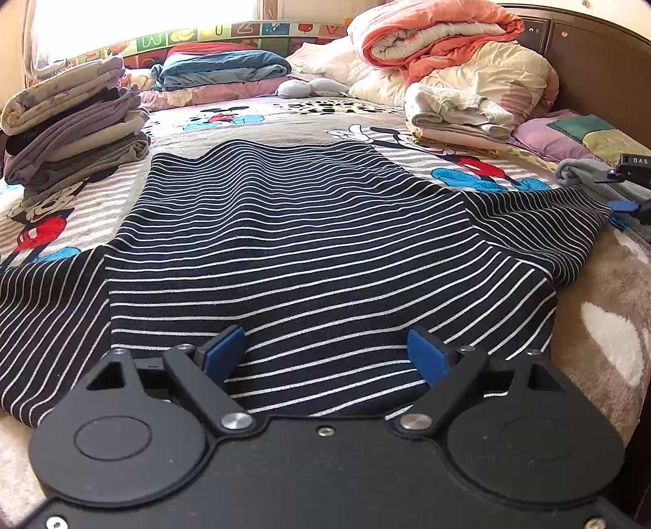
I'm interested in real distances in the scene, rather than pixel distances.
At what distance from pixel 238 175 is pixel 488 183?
297 mm

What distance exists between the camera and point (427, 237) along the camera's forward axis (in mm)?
216

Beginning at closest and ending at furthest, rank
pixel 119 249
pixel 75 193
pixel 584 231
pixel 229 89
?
pixel 119 249, pixel 584 231, pixel 75 193, pixel 229 89

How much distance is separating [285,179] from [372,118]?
43.3 centimetres

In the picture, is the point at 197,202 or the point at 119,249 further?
the point at 197,202

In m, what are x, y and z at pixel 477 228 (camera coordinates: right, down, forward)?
(0.119, -0.027, 0.220)

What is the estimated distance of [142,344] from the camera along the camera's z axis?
128 millimetres

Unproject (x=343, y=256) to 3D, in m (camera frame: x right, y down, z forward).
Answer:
(0.010, -0.003, 0.197)

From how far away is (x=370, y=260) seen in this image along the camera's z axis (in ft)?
0.64

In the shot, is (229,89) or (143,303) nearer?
(143,303)

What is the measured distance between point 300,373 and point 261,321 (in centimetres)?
3.6

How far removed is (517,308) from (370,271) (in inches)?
3.77

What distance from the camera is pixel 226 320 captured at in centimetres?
15.0

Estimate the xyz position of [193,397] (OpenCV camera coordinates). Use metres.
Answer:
(-0.034, 0.034, 0.065)

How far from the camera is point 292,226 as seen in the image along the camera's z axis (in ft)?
0.74

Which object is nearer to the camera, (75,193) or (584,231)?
(584,231)

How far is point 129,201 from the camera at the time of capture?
27.0 cm

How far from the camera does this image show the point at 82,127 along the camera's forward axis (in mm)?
323

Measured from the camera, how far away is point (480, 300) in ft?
0.54

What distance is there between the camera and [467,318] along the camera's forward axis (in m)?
0.16

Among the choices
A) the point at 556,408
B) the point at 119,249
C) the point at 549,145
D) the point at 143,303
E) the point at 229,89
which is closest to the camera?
the point at 556,408

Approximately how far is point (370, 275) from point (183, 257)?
122 mm

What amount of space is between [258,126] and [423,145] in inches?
12.11
